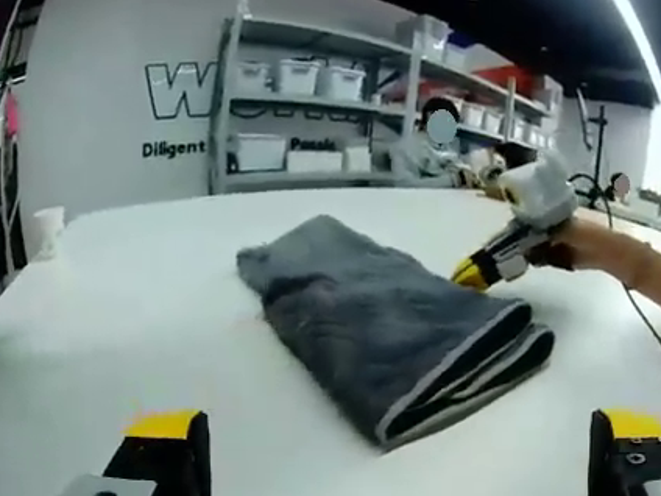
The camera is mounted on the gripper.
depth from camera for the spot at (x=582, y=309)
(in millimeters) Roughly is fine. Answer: 328 mm
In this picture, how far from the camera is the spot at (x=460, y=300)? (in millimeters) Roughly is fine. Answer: 258 mm
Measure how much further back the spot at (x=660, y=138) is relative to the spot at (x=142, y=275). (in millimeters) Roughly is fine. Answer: 2568 mm
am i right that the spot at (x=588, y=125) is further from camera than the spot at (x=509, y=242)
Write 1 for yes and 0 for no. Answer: 1
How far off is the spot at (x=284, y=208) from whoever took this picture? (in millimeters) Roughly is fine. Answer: 850 mm
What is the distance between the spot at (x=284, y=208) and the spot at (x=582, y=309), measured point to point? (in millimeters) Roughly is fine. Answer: 706 mm
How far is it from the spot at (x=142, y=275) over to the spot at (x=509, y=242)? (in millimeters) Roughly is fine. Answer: 472 mm
